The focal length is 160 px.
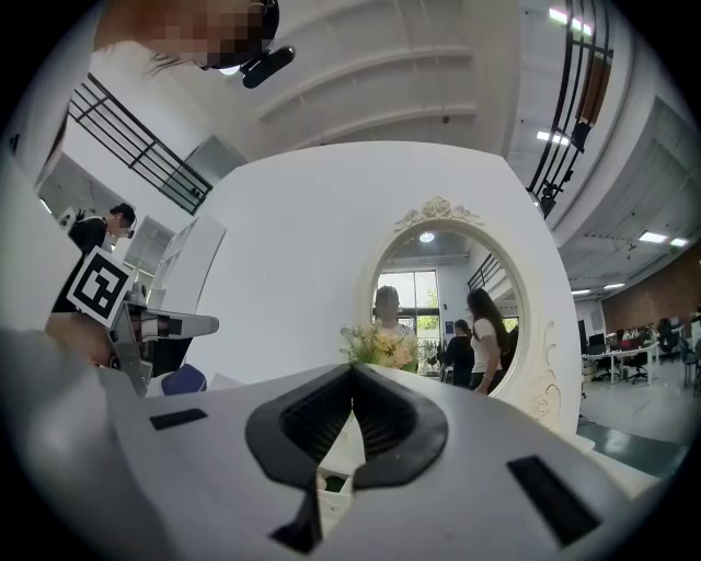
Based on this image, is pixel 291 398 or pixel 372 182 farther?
pixel 372 182

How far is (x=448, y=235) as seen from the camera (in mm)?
524

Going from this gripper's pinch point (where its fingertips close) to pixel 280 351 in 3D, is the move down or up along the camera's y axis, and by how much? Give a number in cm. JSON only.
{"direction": "down", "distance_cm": 21.4}

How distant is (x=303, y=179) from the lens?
1011 mm

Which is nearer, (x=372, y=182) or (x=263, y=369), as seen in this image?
(x=263, y=369)

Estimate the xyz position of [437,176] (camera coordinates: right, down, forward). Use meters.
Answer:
(0.394, -0.476, 0.637)

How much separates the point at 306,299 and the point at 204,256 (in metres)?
1.063

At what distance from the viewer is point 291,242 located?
773 millimetres

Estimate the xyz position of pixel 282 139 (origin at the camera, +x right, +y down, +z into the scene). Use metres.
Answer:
(-1.998, -4.078, 3.725)

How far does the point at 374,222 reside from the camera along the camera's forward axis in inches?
25.44

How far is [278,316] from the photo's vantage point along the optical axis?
639mm

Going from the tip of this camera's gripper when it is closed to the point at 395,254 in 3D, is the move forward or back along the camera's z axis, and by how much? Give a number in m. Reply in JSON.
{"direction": "forward", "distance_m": 0.440}

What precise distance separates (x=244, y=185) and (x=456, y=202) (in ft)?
6.518

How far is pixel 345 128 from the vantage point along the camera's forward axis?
11.336 feet

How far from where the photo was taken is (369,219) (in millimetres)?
661

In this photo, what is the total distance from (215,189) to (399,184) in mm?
3286

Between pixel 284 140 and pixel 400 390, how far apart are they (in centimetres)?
586.2

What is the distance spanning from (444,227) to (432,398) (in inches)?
23.01

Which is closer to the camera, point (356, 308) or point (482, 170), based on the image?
point (356, 308)

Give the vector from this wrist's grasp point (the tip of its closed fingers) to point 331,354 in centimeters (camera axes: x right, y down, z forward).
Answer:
(-5.7, 18.4, 40.0)

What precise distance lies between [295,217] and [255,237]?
305mm

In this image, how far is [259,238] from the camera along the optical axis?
908 millimetres

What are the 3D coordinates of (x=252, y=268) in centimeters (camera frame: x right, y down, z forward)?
(-53.5, -6.5, 82.0)

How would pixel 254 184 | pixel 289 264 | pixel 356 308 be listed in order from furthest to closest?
1. pixel 254 184
2. pixel 289 264
3. pixel 356 308

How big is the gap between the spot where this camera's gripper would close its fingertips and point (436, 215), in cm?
56.0

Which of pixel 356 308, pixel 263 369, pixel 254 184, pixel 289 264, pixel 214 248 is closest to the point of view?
pixel 356 308

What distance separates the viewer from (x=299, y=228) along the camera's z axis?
796 mm
